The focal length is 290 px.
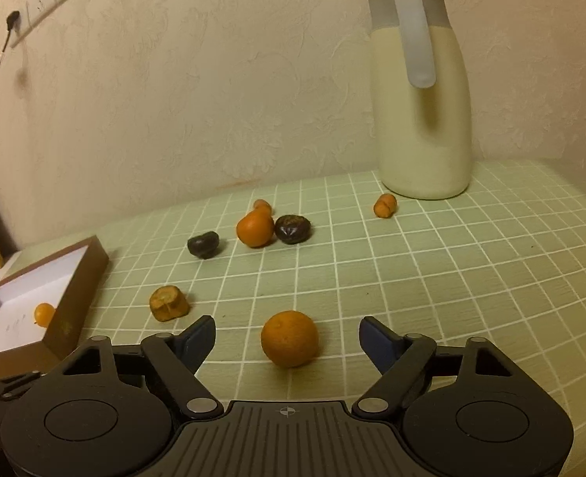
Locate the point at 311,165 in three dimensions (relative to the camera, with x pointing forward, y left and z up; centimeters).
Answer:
(45.6, -3.0, 11.6)

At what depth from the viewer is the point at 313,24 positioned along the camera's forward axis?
334 millimetres

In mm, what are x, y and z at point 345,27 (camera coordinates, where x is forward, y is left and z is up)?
(333, -76, 300)

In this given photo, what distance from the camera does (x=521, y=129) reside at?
1.231 feet

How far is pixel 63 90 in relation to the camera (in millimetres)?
369

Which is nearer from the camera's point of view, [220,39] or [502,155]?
[220,39]

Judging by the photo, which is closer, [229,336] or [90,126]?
[229,336]

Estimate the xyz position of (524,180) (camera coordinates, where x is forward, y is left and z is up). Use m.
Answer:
(0.329, -0.345, 0.089)

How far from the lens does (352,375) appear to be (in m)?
0.177

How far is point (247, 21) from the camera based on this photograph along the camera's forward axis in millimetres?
334

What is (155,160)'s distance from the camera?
1.499ft

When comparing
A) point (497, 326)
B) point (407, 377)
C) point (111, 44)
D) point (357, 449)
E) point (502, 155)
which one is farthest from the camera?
point (502, 155)

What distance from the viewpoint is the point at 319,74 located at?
1.235 ft

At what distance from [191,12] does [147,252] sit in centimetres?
36.4

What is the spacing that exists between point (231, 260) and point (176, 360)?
242mm

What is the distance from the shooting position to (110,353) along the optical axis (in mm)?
70

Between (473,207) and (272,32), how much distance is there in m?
0.355

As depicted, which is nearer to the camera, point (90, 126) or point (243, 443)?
point (243, 443)

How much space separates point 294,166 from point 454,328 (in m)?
0.347

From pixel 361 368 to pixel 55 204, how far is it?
2.258ft

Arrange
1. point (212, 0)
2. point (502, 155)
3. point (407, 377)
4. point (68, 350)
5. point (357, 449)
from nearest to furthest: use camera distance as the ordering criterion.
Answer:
point (357, 449) < point (407, 377) < point (68, 350) < point (212, 0) < point (502, 155)

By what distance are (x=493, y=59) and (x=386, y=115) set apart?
259mm

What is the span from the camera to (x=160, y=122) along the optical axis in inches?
16.56
